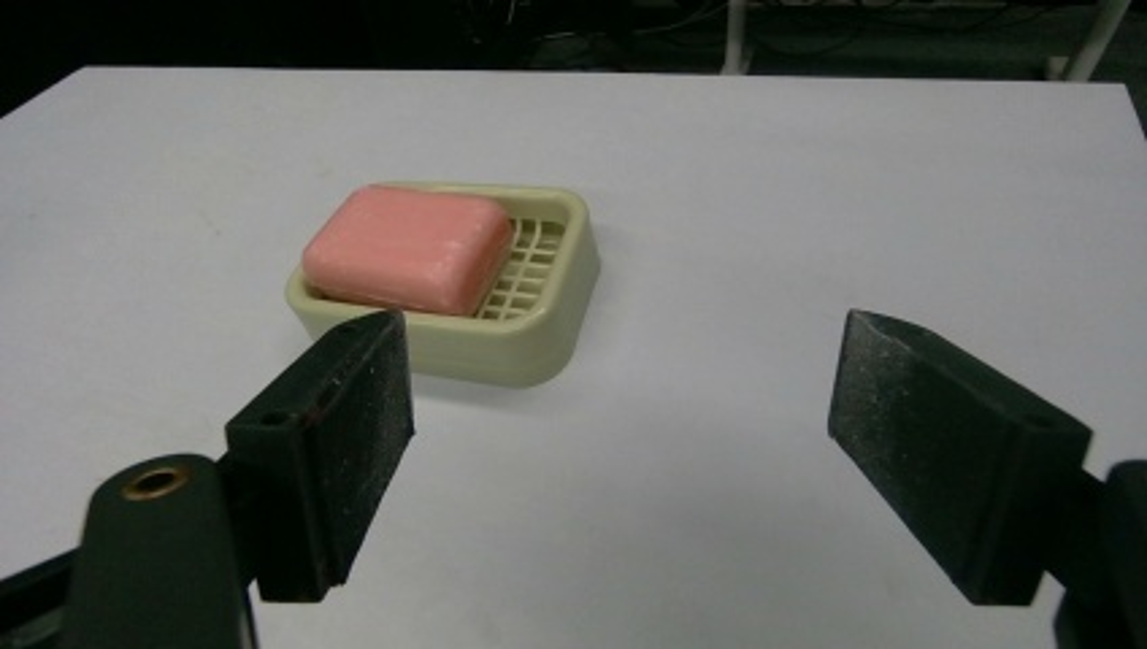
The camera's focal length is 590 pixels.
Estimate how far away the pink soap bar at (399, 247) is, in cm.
24.6
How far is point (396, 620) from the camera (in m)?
0.186
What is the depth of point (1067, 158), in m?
0.272
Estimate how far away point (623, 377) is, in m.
0.232
